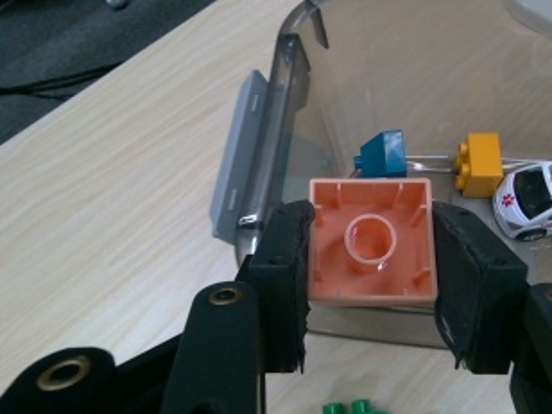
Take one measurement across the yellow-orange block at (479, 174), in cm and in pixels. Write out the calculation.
Physical size ~ 4.3 cm
Edges: (479, 133), (479, 198)
Size in pixels = 198 - 133 = 65 px
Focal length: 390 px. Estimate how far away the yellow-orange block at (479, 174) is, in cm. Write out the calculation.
Depth = focal length * physical size / size in pixels = 390 * 4.3 / 65 = 25.8 cm
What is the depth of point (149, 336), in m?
0.26
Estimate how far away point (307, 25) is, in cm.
18.6
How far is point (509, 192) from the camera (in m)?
0.24
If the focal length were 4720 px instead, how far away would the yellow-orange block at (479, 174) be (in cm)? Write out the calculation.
Depth = focal length * physical size / size in pixels = 4720 * 4.3 / 65 = 312.2 cm
